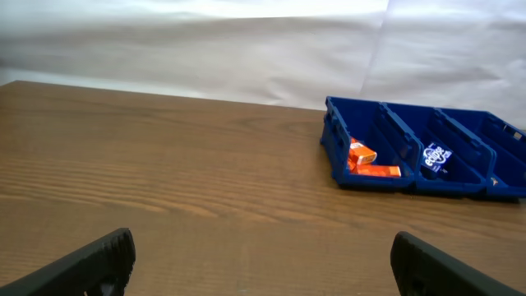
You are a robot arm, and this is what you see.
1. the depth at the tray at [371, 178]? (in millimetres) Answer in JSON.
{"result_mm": 359}
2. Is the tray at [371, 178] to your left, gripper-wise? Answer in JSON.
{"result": false}
